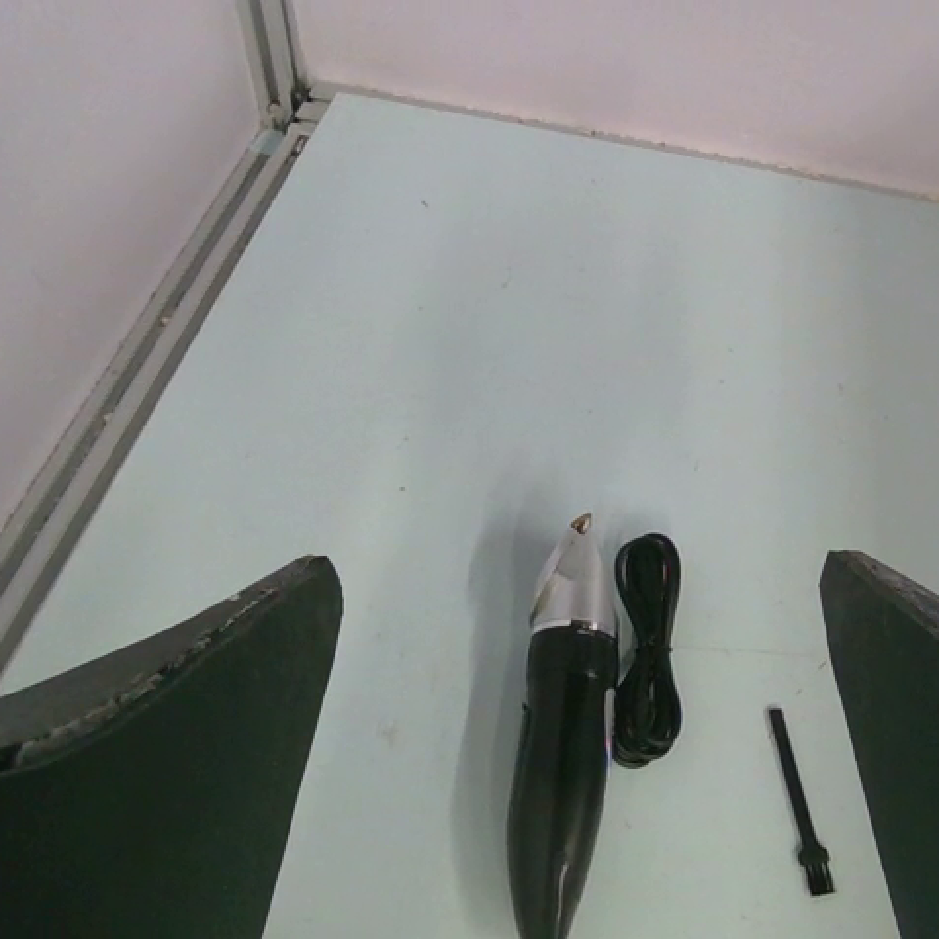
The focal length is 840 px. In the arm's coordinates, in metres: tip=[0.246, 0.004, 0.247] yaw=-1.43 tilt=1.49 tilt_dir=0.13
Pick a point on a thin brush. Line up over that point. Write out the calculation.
Thin brush: pixel (814, 855)
Where the gripper would land: (531, 840)
Offset right in the image ≈ 0.122 m
Offset up in the image ≈ 0.003 m
Image right, in the arm's axes = (cos(yaw), sin(yaw)) = (cos(-1.43), sin(-1.43)) = (0.140, -0.990)
Image up, in the arm's axes = (-sin(yaw), cos(yaw)) = (0.990, 0.140)
Move = offset right * image right + offset up * image up = 0.122 * (0.140, -0.990) + 0.003 * (0.990, 0.140) = (0.020, -0.120) m
Goal = tip + move = (0.246, 0.004) + (0.020, -0.120) = (0.266, -0.116) m
Distance to move = sqrt(0.020^2 + (-0.120)^2) = 0.122 m
Lined up before the move (within 0.02 m)? 0.122 >= 0.02, so no
